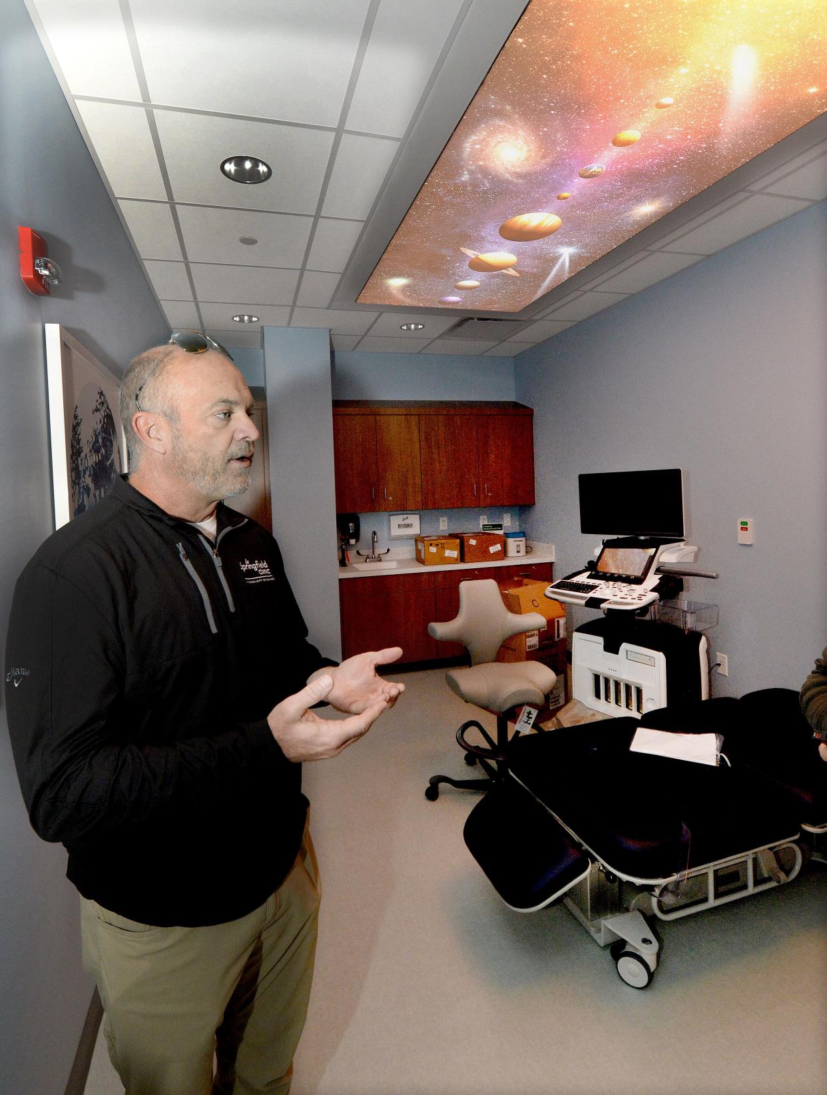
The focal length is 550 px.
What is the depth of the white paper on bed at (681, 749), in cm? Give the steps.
Edge pixels: (632, 738), (720, 751)
Real size ≈ 33.4 cm
Size in the image = √((720 − 632)² + (751 − 738)²) = 89 px
Depth = focal length × real size / size in the image = 550 × 33.4 / 89 = 206.4 cm
